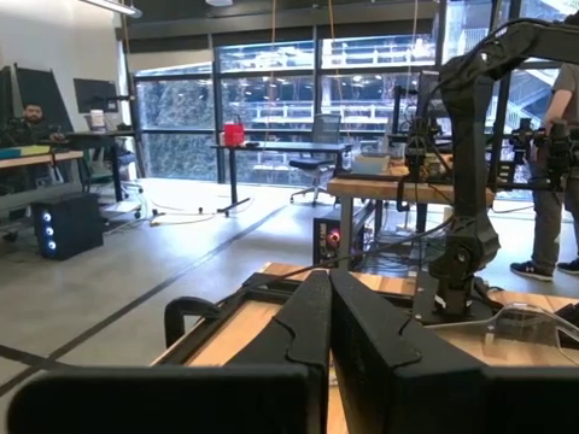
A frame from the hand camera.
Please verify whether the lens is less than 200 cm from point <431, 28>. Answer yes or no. No.
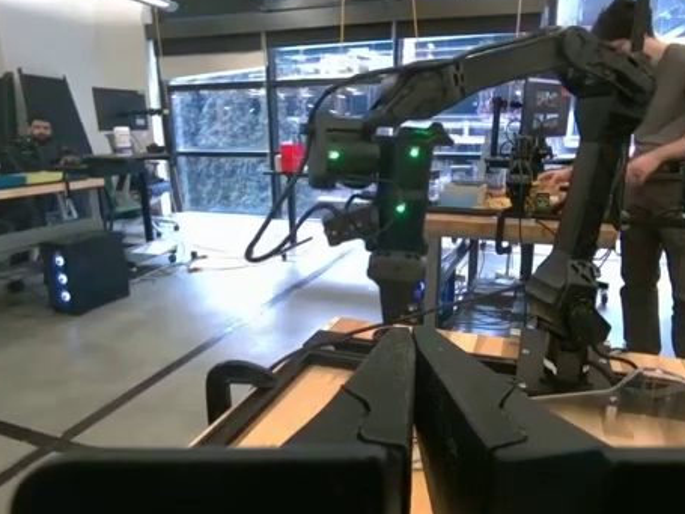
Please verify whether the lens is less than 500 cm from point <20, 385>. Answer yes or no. Yes.
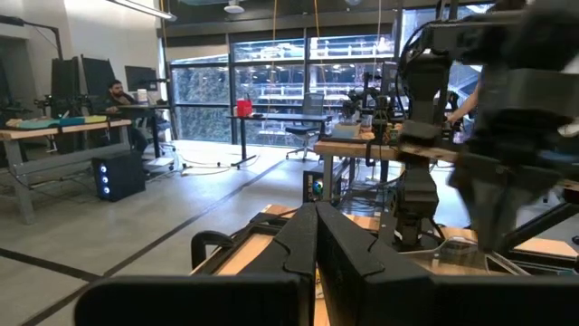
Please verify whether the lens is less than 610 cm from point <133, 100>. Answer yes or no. Yes.
